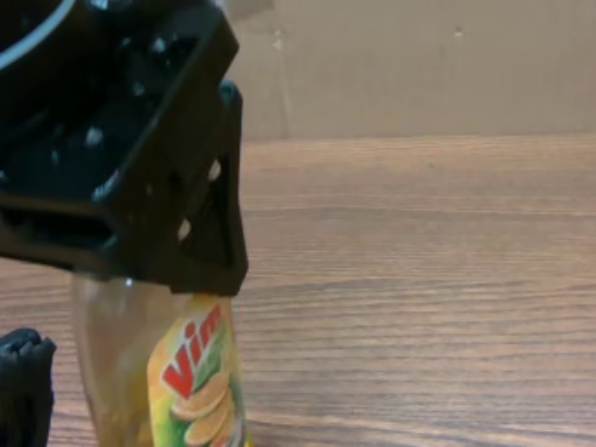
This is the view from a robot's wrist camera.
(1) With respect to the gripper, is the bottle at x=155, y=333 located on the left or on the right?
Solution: Left
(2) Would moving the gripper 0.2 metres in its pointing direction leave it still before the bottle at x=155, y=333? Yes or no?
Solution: No
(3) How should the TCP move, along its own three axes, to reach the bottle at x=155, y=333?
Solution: 0.064 metres left, then 0.059 metres down, then 0.071 metres forward
